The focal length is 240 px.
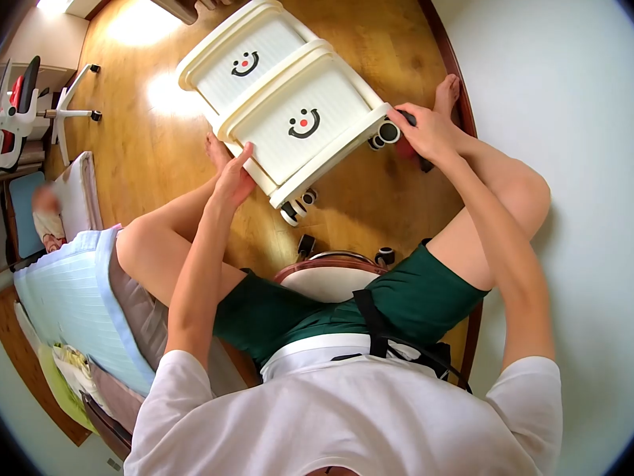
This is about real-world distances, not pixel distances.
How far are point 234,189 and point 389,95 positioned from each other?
0.561m

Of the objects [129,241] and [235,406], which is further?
[129,241]

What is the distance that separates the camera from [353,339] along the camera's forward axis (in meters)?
0.358

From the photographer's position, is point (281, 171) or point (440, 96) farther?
point (440, 96)

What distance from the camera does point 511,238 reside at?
0.801ft

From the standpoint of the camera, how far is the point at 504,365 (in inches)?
7.59

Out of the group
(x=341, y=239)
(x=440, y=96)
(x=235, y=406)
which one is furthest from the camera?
(x=341, y=239)

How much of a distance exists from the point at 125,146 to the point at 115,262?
2.504ft

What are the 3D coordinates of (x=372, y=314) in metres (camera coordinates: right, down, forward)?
(0.099, 0.137, 0.413)

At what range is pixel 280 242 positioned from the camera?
0.809m

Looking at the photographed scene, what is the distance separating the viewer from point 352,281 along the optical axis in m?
0.523

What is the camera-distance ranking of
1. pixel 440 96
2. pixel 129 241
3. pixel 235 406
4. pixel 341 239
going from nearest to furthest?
pixel 235 406 → pixel 129 241 → pixel 440 96 → pixel 341 239

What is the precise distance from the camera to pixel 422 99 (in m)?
0.635

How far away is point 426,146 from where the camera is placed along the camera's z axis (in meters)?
0.309

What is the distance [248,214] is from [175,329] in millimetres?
552

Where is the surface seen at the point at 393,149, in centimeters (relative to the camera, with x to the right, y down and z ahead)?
(23.0, -26.7, 67.8)

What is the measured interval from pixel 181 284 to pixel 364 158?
59.8 cm

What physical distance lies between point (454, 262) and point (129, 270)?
1.853 feet

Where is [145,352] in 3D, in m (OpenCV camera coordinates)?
(-0.371, 0.251, 0.386)

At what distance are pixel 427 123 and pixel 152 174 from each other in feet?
3.195

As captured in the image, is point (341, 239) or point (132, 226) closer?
point (132, 226)

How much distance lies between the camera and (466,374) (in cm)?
79.3

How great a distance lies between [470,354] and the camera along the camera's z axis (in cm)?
76.7
